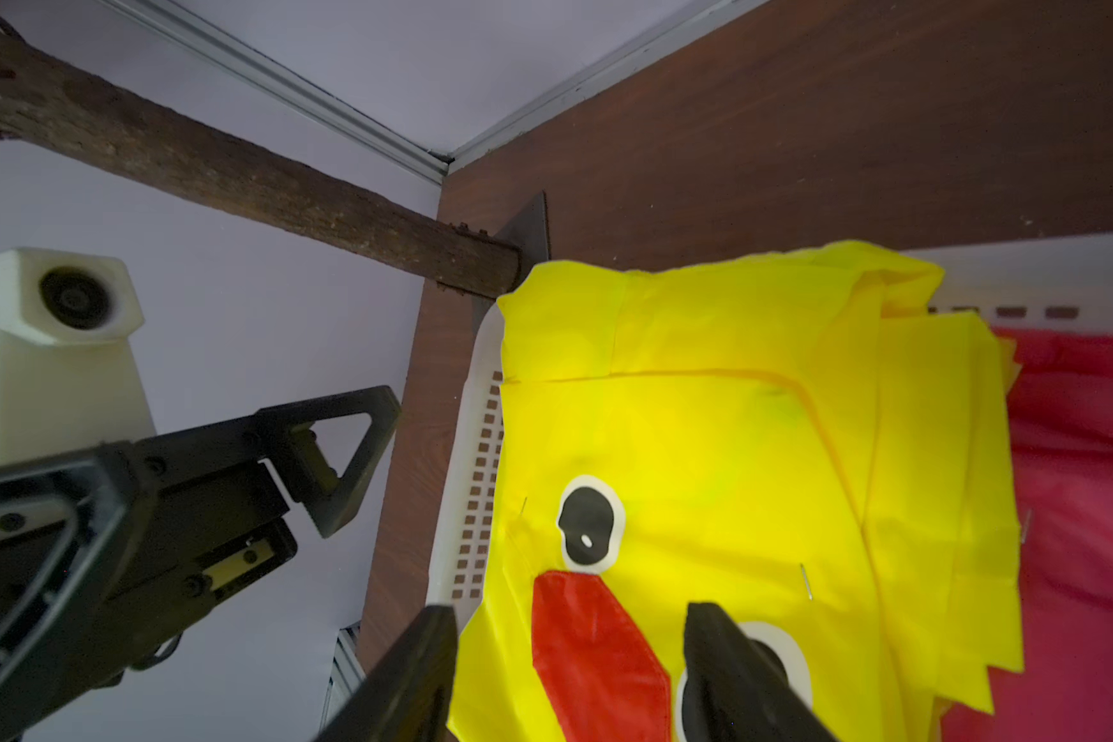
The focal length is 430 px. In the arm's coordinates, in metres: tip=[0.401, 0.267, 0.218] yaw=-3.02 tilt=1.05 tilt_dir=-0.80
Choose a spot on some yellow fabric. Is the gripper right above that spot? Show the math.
Yellow fabric: at (784, 416)
Going straight down, the gripper lands at: (759, 590)
Gap right in the image ≈ 0.025 m
Gap up in the image ≈ 0.055 m
Image right, in the arm's axes = (cos(yaw), sin(yaw)) = (cos(-3.02), sin(-3.02)) = (-0.993, -0.121)
Image up, in the arm's axes = (-sin(yaw), cos(yaw)) = (0.121, -0.993)
Move = gap right × image right + gap up × image up = 0.025 × (-0.993, -0.121) + 0.055 × (0.121, -0.993) = (-0.018, -0.058) m
Goal = tip + move = (0.401, 0.267) + (-0.018, -0.058) = (0.383, 0.209) m
Length of the move = √((-0.018)² + (-0.058)²) = 0.061 m
Lined up (within 0.02 m)? 0.061 ≥ 0.02, so no
